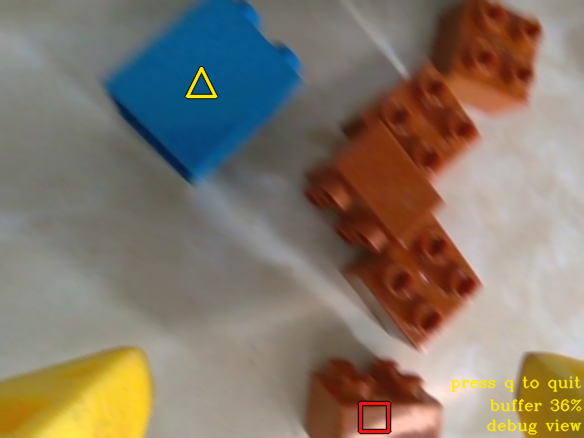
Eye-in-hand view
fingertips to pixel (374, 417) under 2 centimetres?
no
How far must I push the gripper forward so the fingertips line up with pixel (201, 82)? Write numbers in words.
five centimetres
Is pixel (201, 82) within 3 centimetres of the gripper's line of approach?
no
